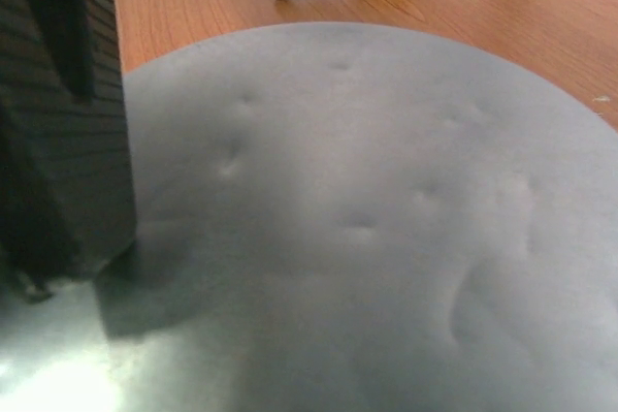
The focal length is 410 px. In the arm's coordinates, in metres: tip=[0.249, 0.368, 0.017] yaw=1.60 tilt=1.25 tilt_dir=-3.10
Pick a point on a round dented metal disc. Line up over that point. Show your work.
Round dented metal disc: pixel (397, 246)
Where the gripper would land: (335, 337)
Gap right in the image ≈ 0.008 m
Gap up in the image ≈ -0.017 m (measured in the arm's xy plane; from this camera angle, the point appears above the landing spot)
Image right, in the arm's axes = (cos(yaw), sin(yaw)) = (cos(1.60), sin(1.60)) = (-0.029, 1.000)
Image up, in the arm's axes = (-sin(yaw), cos(yaw)) = (-1.000, -0.029)
Move = gap right × image right + gap up × image up = 0.008 × (-0.029, 1.000) + (-0.017) × (-1.000, -0.029) = (0.017, 0.008) m
Goal = tip + move = (0.249, 0.368) + (0.017, 0.008) = (0.266, 0.376) m
Distance to move = √(0.017² + 0.008²) = 0.019 m
Already lined up (within 0.02 m)? 0.019 < 0.02, so yes
